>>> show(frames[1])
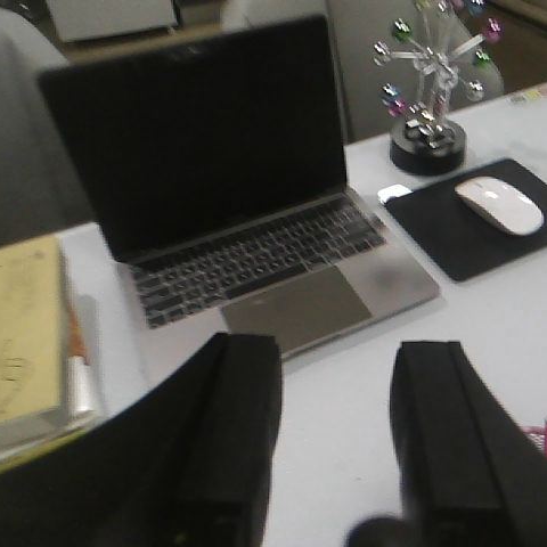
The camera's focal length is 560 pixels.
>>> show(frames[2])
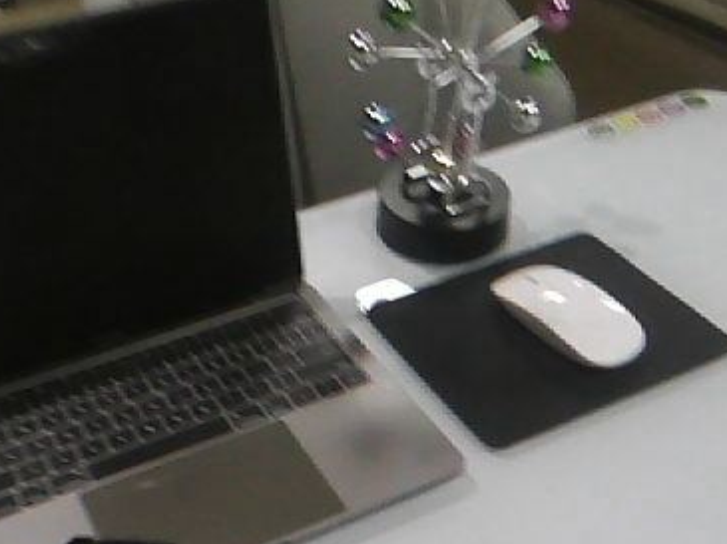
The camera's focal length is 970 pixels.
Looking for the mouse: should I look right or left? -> Right
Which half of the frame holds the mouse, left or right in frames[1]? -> Right
